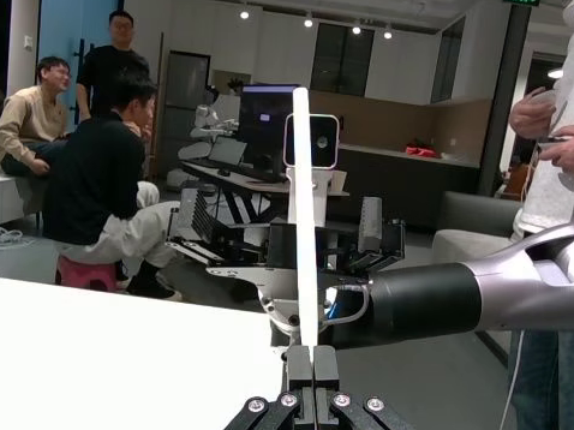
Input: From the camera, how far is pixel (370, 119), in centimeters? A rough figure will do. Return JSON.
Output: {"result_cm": 596}
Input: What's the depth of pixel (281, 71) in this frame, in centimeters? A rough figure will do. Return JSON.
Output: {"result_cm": 599}
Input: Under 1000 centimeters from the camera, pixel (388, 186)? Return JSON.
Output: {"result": true}
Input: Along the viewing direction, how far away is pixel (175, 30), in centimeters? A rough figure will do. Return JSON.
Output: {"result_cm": 598}
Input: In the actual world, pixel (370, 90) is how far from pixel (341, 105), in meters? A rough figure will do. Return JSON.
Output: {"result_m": 0.41}
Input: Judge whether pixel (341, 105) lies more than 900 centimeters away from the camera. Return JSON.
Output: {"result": false}
